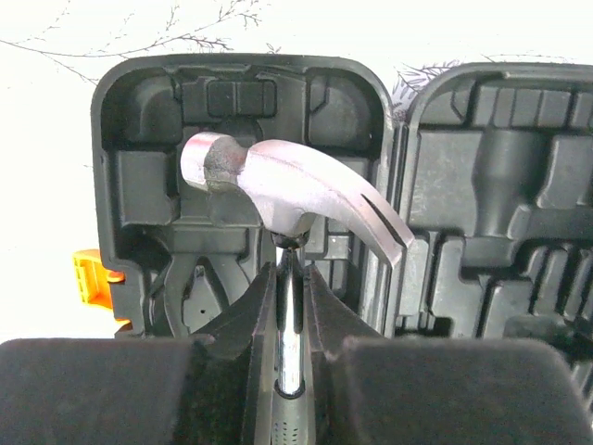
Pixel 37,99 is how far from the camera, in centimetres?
The camera is 19 cm from pixel 37,99.
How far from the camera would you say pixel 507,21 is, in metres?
About 0.18 m.
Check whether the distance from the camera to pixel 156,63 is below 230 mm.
yep
